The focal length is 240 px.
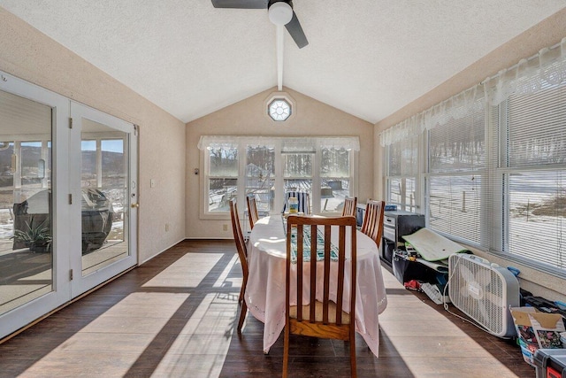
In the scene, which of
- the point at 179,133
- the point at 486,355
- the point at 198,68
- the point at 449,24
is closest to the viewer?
the point at 486,355

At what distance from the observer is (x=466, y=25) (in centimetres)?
208

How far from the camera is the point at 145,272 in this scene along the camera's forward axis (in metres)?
3.15

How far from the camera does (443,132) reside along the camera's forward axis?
302 cm

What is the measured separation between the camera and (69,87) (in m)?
2.27

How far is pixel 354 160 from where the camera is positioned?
4891 mm

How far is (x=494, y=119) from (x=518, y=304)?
161cm

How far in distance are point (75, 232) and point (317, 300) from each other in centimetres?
239

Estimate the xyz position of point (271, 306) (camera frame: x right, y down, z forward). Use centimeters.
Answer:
(-7, 72, 147)

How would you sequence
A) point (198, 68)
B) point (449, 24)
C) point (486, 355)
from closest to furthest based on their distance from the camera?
point (486, 355)
point (449, 24)
point (198, 68)

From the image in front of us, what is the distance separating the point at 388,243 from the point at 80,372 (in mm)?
3332

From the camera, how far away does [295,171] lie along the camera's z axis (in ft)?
16.1

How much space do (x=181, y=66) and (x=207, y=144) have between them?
184 cm

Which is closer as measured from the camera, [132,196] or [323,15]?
[323,15]

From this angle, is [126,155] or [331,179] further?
[331,179]

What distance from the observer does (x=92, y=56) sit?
242 centimetres

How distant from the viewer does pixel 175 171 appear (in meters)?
4.46

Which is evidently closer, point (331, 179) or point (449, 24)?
point (449, 24)

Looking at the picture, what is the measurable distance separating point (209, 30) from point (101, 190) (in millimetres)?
2137

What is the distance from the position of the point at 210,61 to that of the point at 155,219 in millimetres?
2461

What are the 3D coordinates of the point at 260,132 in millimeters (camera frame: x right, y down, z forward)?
(-452, -1133, 4848)

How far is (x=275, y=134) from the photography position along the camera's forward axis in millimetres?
4844

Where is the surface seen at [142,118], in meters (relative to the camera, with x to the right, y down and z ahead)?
(-1.98, -1.00, 3.42)
